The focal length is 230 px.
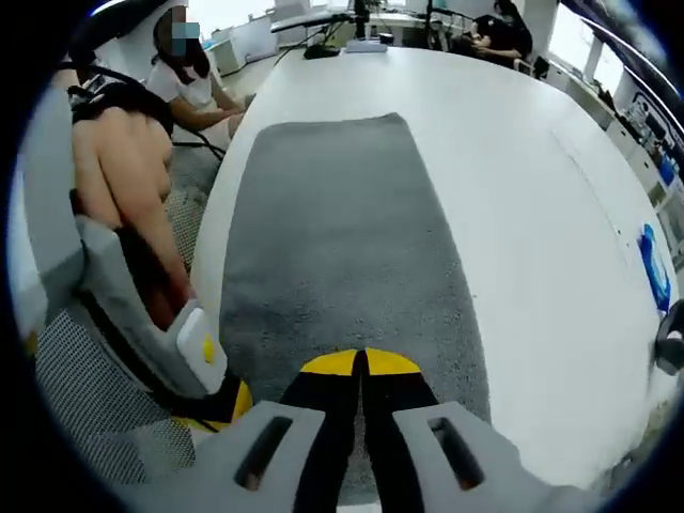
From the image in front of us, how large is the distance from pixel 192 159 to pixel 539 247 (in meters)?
0.390

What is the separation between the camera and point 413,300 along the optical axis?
6.00 inches

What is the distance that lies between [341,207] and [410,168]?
83 millimetres

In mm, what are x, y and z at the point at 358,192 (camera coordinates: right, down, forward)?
(3, -50, 198)

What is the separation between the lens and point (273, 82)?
0.355 m

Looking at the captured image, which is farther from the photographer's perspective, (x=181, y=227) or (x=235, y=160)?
(x=235, y=160)

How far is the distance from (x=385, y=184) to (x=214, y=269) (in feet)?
0.570

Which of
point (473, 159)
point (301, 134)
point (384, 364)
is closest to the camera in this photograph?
point (384, 364)

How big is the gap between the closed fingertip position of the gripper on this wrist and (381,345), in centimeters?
1.5

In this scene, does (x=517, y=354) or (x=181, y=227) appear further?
(x=181, y=227)

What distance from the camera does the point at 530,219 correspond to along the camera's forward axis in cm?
17.9

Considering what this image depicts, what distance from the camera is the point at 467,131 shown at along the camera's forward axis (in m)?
0.243

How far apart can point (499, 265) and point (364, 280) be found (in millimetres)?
114

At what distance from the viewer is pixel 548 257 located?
16.0 cm

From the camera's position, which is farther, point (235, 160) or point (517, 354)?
point (235, 160)

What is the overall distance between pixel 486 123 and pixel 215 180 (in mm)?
382

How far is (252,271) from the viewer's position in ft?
0.543

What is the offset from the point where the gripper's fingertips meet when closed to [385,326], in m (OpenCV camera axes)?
(0.009, -0.003, 0.017)

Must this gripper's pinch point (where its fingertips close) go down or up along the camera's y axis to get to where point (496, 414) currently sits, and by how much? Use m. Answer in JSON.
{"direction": "down", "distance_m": 0.067}

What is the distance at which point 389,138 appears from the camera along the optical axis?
0.234 meters

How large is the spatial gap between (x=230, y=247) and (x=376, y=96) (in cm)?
29.3

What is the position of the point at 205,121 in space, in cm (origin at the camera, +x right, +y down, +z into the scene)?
(-59.7, -50.8, 64.9)

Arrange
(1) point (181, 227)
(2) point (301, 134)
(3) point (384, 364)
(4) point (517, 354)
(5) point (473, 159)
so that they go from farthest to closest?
(2) point (301, 134)
(5) point (473, 159)
(1) point (181, 227)
(4) point (517, 354)
(3) point (384, 364)

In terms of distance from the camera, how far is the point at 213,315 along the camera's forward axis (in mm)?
153

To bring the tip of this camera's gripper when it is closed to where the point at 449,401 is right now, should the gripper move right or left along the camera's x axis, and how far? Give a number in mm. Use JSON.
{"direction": "right", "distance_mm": 52}

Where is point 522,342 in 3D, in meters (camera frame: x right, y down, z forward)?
(0.131, 0.074, 0.130)

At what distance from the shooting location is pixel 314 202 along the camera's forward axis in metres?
0.195
